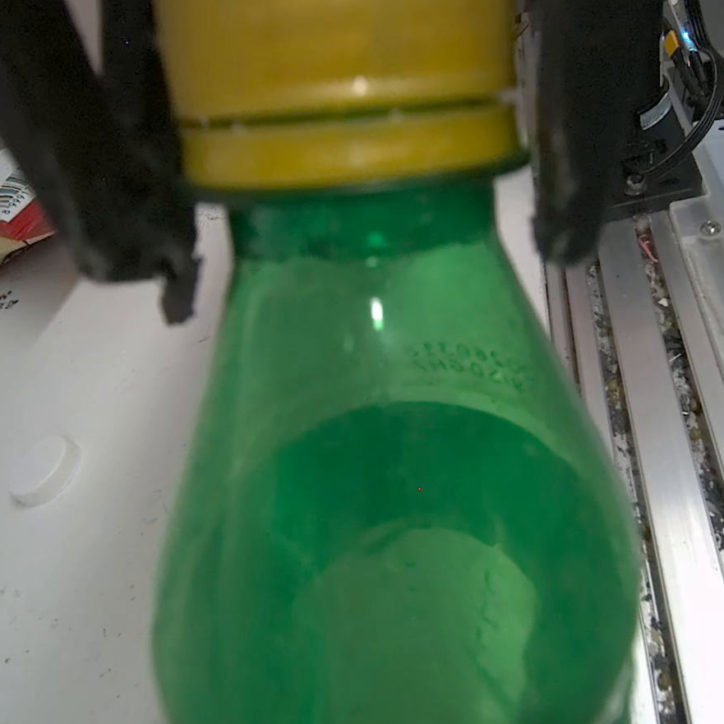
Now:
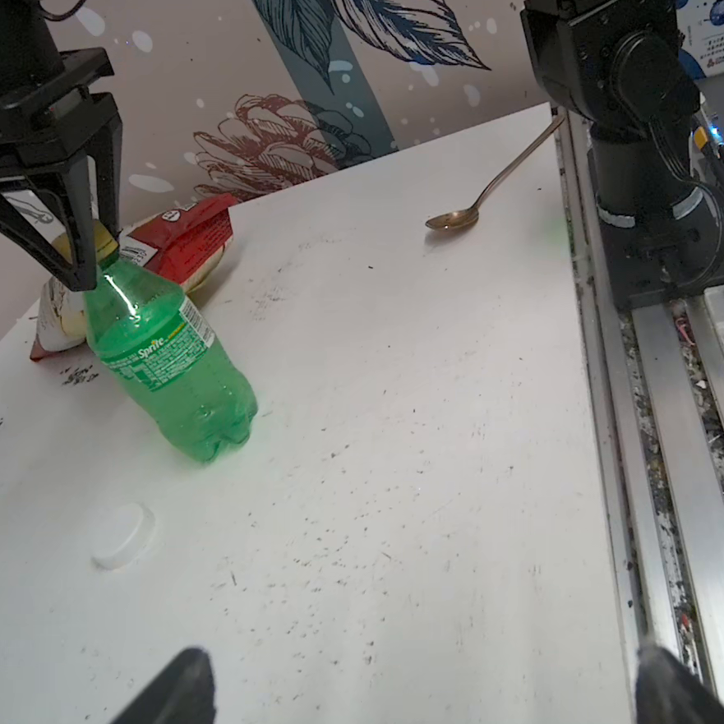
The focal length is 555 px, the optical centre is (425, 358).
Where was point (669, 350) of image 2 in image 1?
[631, 267]
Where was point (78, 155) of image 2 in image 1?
moved
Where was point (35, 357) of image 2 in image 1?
out of view
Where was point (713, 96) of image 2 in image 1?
out of view
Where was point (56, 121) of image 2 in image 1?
moved
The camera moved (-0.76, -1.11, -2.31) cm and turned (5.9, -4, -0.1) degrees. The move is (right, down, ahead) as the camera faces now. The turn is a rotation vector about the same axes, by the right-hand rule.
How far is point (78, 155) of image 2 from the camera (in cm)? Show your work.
Same point in image 1: it moved, so can't triangulate
Estimated depth ≈ 26.7 cm
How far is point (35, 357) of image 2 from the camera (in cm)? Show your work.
Same point in image 1: out of view, so can't triangulate
Estimated depth ≈ 61.5 cm
